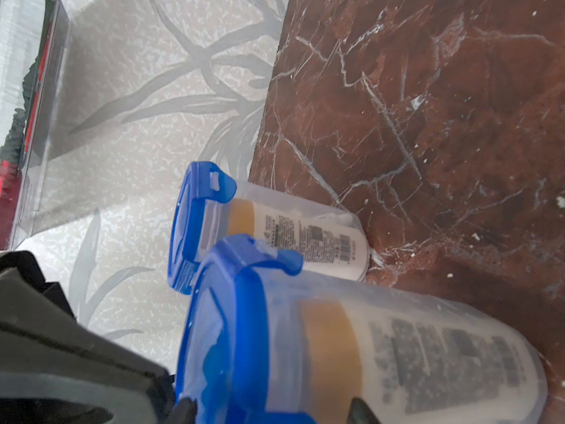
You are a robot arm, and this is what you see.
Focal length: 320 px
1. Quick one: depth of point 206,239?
about 19.9 cm
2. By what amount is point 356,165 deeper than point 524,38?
about 11.5 cm
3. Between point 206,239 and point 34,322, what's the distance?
about 10.1 cm
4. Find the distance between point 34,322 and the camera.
about 10.8 cm
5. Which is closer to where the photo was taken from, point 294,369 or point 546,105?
point 294,369
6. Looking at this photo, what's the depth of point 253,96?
about 64.4 cm
